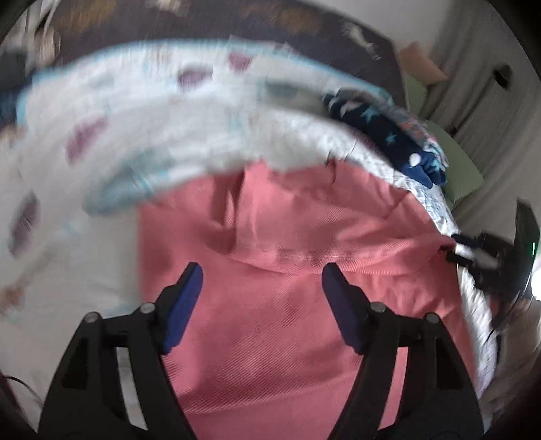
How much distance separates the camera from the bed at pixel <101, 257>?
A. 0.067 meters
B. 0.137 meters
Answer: B
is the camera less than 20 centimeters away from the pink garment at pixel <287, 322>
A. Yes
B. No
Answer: A
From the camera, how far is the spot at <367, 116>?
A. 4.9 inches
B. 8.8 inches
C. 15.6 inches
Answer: C
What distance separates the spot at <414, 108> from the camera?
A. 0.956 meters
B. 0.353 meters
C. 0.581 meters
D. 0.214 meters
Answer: A
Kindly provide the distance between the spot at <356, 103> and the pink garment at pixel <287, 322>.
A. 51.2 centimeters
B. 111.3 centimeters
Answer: A
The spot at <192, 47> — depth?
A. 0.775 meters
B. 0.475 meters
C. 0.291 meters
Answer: B
